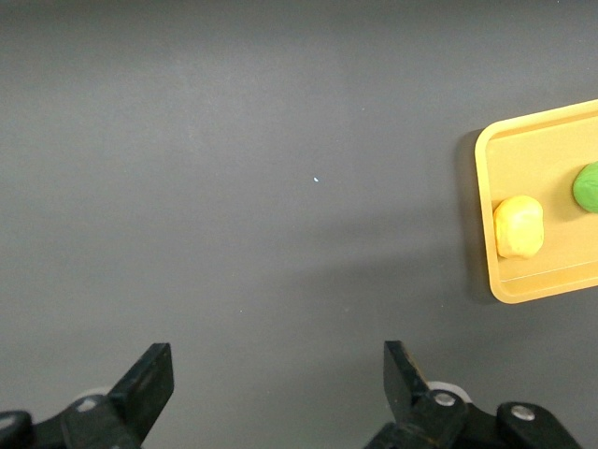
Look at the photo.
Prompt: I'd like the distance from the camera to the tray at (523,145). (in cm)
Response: 50.6

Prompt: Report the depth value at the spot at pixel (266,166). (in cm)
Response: 50.0

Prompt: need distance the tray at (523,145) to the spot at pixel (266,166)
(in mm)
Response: 363

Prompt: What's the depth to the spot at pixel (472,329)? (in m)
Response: 0.562

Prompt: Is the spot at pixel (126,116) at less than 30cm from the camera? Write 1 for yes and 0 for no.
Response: 0

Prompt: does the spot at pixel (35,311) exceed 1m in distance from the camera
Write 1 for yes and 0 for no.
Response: 0

